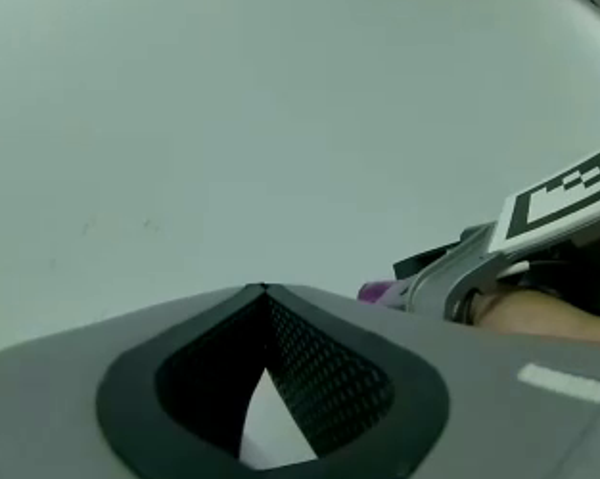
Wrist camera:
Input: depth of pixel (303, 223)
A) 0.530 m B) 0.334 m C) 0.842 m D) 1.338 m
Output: B) 0.334 m
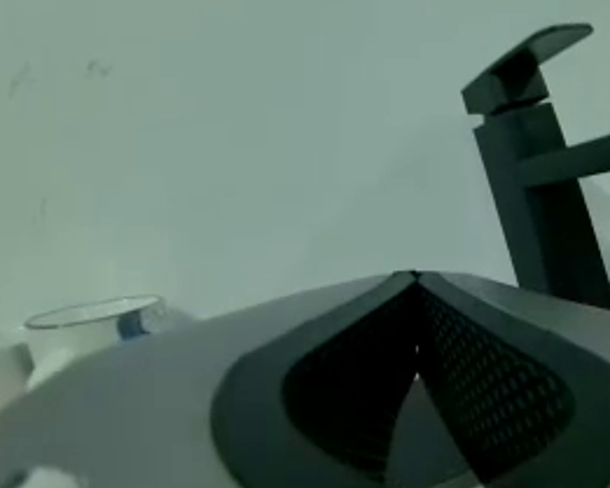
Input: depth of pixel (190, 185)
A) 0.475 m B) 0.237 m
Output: B) 0.237 m
